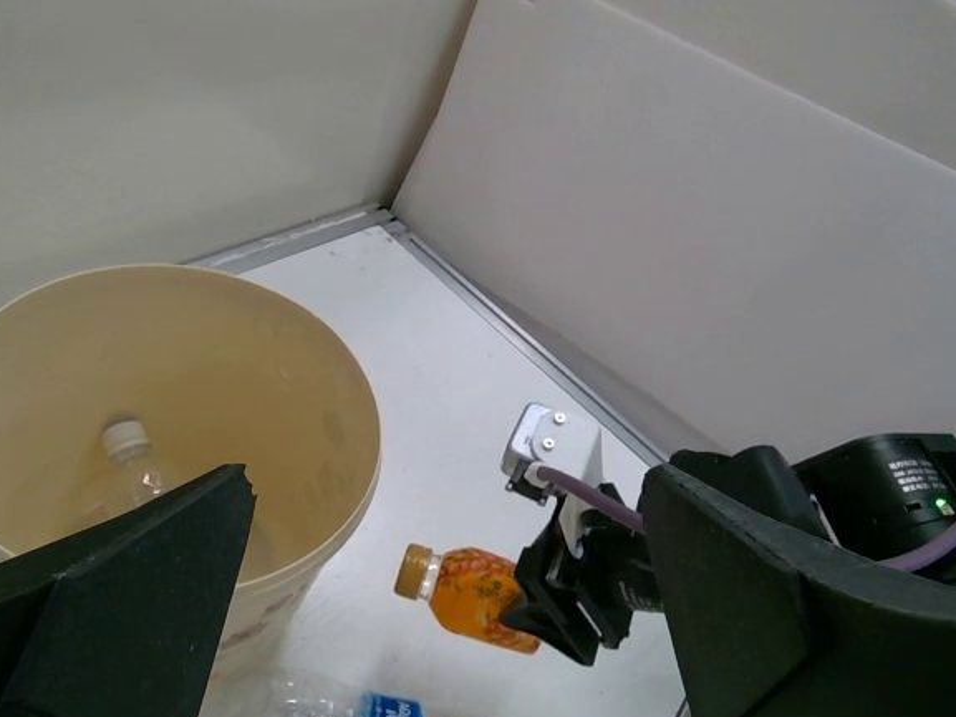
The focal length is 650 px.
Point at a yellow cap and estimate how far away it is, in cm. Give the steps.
Pixel: (416, 558)
Edges: (404, 597), (421, 545)
Apparent size = √((421 − 404)² + (597 − 545)²) = 55 px
True size ≈ 3.9 cm
Distance from the camera = focal length × true size ÷ apparent size = 650 × 3.9 ÷ 55 = 46.1 cm
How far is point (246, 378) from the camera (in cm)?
49.4
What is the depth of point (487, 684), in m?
0.589
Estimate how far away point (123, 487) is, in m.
0.516
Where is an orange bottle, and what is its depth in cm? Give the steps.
Pixel: (468, 587)
Edges: (461, 633), (486, 552)
Apparent size = √((486 − 461)² + (633 − 552)²) = 85 px
True size ≈ 6.2 cm
Distance from the camera = focal length × true size ÷ apparent size = 650 × 6.2 ÷ 85 = 47.4 cm
